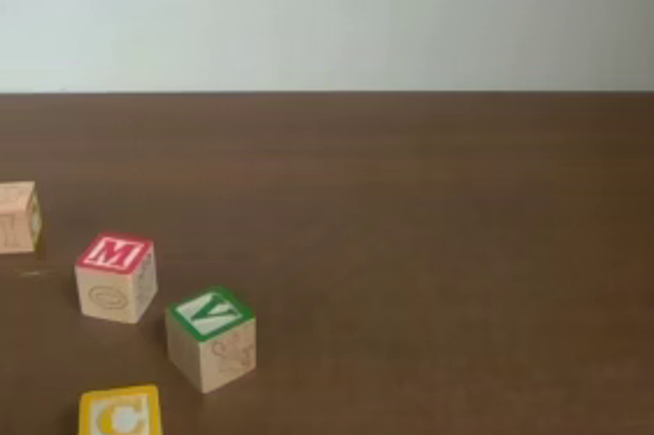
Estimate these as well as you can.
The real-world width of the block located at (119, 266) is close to 3.8 cm.
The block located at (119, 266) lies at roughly 36.8 cm from the camera.
